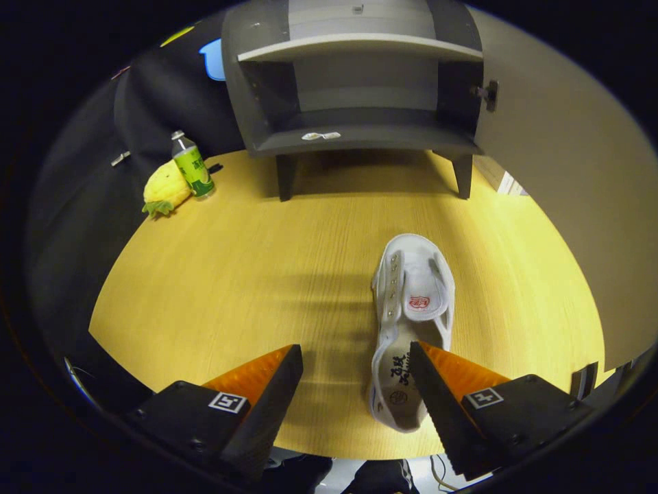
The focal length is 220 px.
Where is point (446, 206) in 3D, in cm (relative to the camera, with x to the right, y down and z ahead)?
(19.1, -7.8, 32.9)

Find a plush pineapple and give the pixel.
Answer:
(163, 189)

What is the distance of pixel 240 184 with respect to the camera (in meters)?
0.475

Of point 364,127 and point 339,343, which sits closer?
point 339,343

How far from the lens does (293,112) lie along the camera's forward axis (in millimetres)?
421

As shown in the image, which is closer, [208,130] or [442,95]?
[442,95]

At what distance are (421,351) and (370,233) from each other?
0.721 feet

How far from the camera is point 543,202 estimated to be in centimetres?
13.5

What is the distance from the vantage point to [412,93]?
1.317ft

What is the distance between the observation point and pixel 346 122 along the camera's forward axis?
345 millimetres

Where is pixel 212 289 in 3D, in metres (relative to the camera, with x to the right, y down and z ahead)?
(-0.174, 0.069, 0.296)

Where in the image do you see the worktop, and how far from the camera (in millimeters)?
(219, 274), 312 millimeters

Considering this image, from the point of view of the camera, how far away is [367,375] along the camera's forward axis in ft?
0.635

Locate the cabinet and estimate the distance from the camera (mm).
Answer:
(357, 88), 418 mm

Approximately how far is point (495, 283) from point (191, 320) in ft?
1.386

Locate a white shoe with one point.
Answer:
(410, 301)

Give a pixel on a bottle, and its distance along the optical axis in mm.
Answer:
(192, 165), 394 mm

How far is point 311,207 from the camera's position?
373mm

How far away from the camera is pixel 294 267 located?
29.9 centimetres

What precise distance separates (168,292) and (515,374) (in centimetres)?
51.9

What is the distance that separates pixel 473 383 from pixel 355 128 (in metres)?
0.379

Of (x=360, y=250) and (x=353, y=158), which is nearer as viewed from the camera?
(x=360, y=250)
